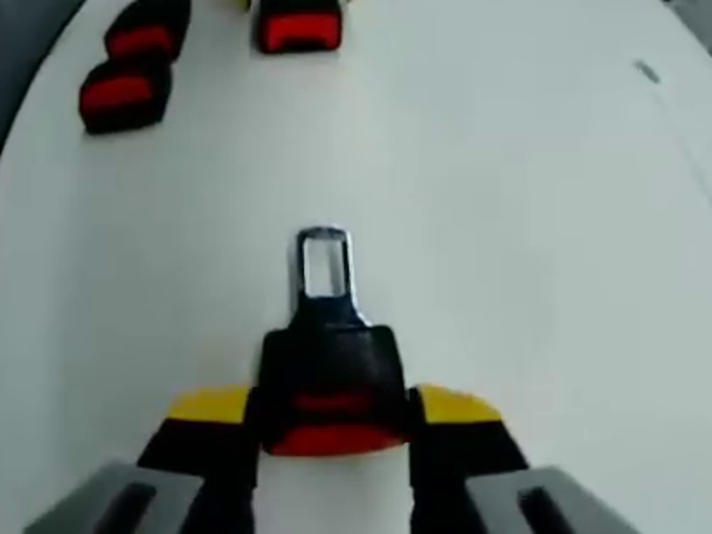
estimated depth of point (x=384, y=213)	0.178 meters
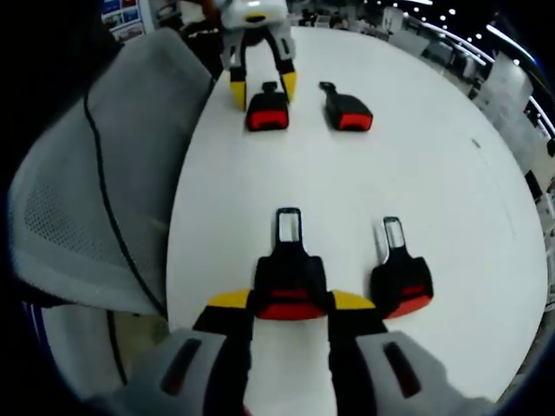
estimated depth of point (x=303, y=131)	0.208 meters
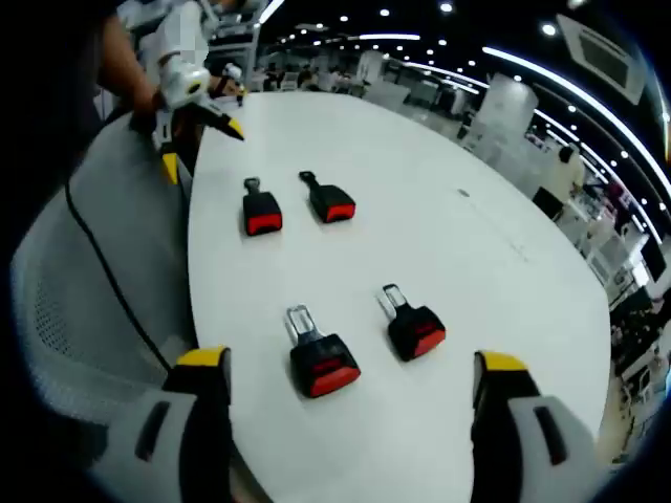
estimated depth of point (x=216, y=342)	0.197 meters
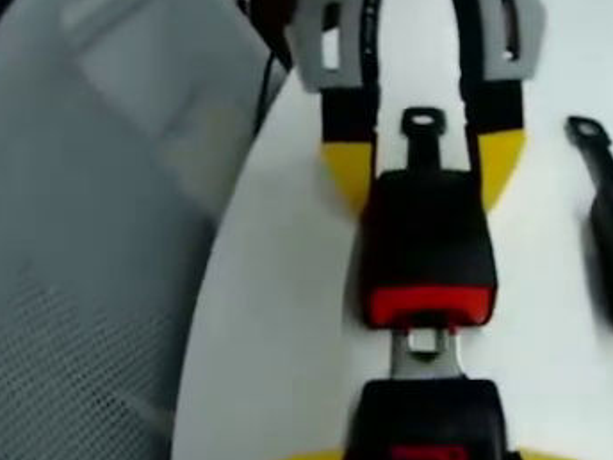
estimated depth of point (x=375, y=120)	0.156 meters
